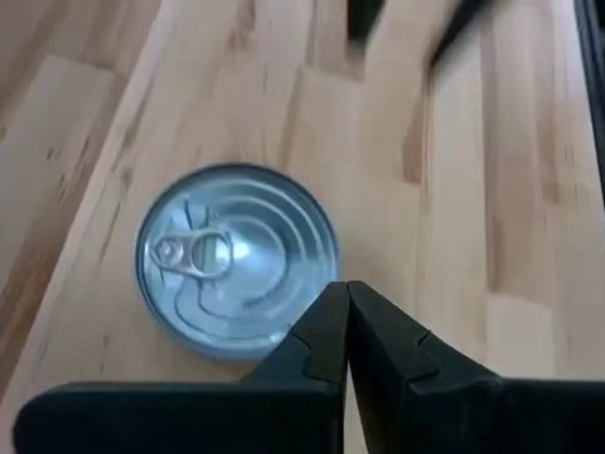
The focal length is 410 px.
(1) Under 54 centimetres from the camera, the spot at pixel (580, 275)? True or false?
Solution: true
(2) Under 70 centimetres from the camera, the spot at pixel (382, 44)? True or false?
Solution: true
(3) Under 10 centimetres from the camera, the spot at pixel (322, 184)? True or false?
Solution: false
